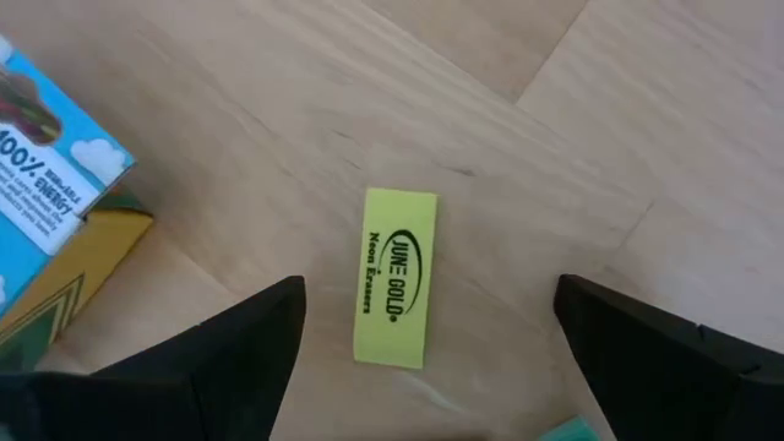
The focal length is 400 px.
In comparison with the yellow eraser, is the packet positioned left or right in the photo? left
which vertical way in the frame should the gripper move to stay clear of the packet? down
